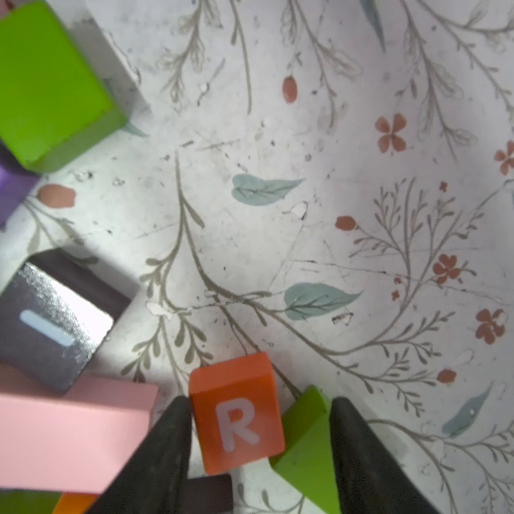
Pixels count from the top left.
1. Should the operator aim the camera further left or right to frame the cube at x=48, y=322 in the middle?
Left
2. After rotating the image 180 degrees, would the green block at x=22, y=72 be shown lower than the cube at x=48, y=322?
Yes
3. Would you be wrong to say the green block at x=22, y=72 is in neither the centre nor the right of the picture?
No
